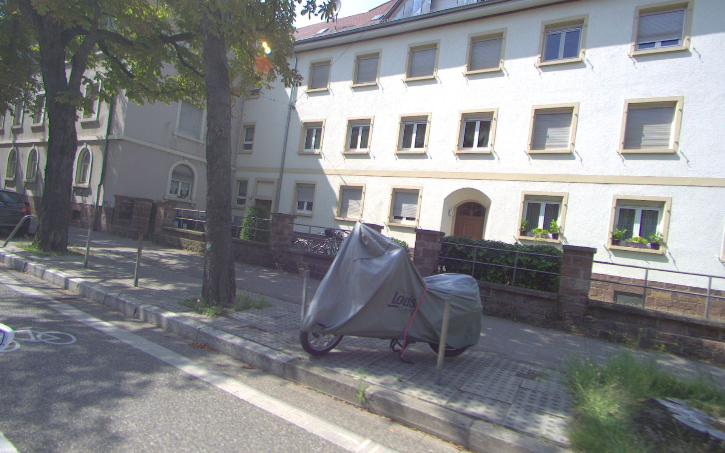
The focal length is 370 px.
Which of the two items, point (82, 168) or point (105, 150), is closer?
point (105, 150)

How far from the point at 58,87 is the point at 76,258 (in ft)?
12.8

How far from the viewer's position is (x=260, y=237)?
554 inches

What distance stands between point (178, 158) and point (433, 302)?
1754cm

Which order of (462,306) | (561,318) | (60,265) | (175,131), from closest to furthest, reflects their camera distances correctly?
(462,306), (561,318), (60,265), (175,131)

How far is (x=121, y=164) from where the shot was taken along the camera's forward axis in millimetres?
16009

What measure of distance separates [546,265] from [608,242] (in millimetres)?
5718

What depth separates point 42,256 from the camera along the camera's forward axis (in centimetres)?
842

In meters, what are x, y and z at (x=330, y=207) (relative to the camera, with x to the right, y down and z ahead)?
(-1.56, -1.31, 17.57)

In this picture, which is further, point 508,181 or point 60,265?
point 508,181

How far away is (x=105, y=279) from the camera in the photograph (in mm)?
6975

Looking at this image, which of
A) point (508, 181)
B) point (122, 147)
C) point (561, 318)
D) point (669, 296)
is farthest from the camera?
point (122, 147)

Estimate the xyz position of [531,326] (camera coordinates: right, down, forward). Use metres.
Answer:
(3.20, 1.65, 7.14)

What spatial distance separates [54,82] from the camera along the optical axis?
880 centimetres

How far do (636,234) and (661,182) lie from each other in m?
1.65

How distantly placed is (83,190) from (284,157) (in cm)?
946

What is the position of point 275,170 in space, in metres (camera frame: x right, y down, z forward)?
(-4.61, -3.31, 19.46)

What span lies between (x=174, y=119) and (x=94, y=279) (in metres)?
13.2

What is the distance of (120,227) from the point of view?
15.5 m

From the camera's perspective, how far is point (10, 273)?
23.7 feet

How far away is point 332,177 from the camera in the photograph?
1760 cm

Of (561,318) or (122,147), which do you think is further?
(122,147)

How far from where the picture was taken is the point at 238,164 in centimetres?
2096
